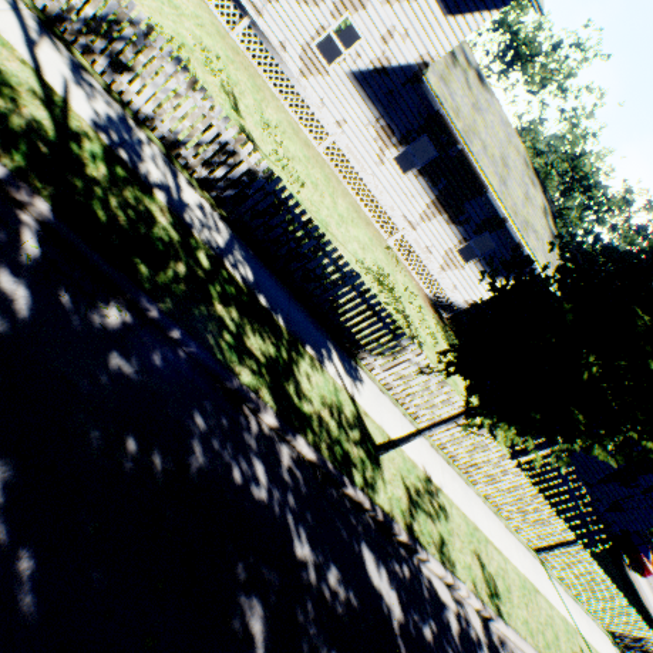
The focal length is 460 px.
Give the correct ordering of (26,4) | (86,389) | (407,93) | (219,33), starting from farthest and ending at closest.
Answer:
(407,93) → (219,33) → (26,4) → (86,389)

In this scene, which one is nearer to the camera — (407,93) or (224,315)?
(224,315)

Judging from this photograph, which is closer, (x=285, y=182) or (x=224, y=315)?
(x=224, y=315)

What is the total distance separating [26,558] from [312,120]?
19.9 meters

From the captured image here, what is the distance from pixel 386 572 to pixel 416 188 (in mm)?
14696

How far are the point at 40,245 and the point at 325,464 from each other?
4.95 metres

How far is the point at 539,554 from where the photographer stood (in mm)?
15083

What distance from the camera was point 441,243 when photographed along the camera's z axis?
65.4ft

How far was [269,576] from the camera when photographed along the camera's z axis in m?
5.25

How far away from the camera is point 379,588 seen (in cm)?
704

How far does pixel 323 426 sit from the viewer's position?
25.1 ft

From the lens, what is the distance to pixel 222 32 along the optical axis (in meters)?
14.6

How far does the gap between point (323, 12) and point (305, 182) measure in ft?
20.5

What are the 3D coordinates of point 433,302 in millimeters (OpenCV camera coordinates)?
(4855, -1209, 21881)

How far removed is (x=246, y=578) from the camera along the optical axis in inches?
195

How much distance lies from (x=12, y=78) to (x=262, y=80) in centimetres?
1244

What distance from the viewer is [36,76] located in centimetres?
548

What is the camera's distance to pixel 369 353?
10.4 metres

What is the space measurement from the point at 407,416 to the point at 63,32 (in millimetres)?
10282

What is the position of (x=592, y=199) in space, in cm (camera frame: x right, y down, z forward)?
(3188, -1561, 5819)

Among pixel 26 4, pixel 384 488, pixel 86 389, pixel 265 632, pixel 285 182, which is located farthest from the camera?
pixel 285 182

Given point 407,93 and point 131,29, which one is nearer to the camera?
point 131,29

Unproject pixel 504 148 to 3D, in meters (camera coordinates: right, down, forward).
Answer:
(7.42, -7.59, 19.72)
